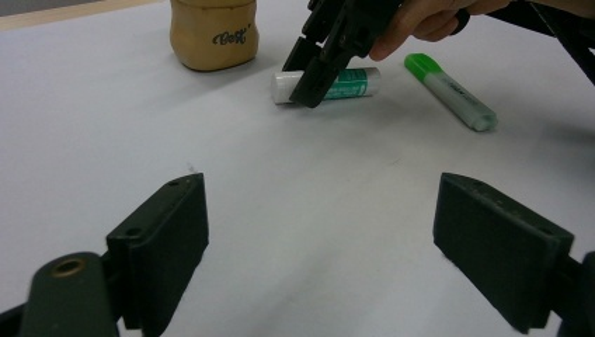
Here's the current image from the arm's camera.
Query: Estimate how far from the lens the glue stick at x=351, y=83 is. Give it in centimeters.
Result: 26.7 cm
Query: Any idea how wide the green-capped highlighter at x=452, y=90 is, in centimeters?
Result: 2.3 cm
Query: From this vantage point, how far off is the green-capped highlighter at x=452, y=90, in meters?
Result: 0.286 m
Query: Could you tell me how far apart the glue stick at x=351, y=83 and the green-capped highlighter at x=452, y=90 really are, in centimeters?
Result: 10.1 cm
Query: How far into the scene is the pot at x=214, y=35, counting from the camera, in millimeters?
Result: 265 mm
